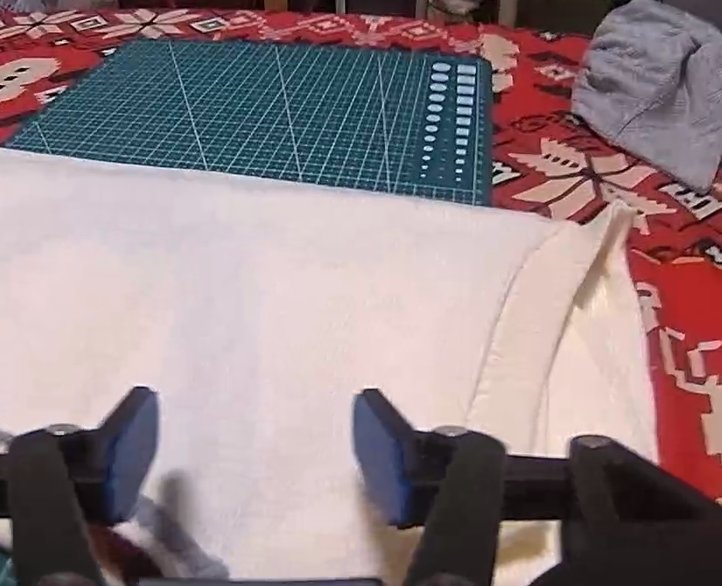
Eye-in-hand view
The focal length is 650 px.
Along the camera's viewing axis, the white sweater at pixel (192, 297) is 0.244 m out.
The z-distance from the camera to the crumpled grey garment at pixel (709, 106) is 0.363 m.
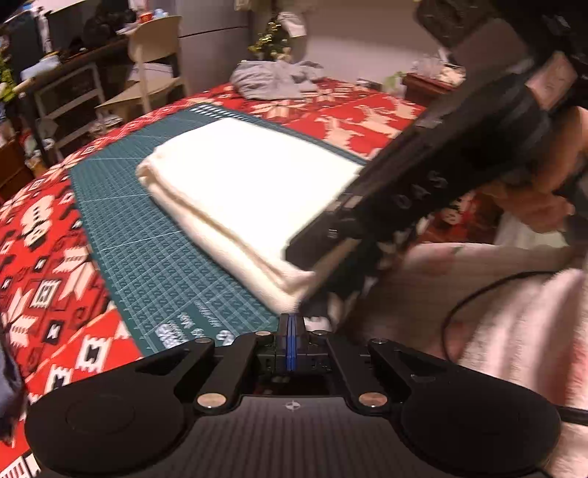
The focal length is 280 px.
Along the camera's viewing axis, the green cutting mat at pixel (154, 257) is 0.212 m out.
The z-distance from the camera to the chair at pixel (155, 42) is 0.733 m.
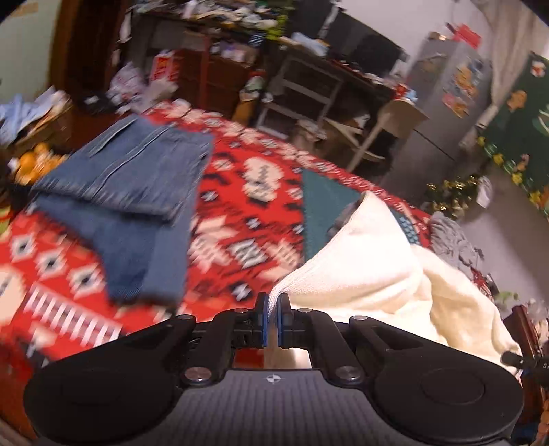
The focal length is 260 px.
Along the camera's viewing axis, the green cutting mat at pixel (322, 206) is 0.422 m out.
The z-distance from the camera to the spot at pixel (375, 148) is 1.134 m.
